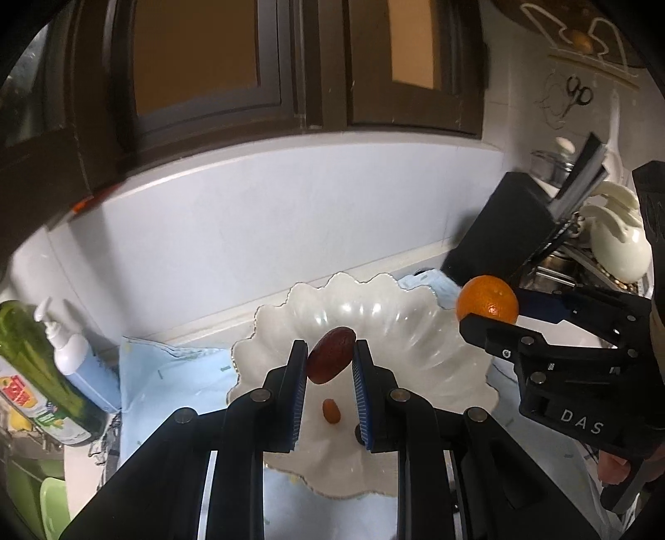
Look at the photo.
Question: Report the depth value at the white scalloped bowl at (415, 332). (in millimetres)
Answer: 318

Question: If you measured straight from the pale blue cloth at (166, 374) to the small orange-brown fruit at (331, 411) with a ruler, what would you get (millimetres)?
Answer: 227

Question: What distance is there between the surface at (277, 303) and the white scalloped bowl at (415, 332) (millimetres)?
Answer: 192

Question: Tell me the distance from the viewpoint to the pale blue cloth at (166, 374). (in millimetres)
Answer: 279

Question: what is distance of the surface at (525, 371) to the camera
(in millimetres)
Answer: 79

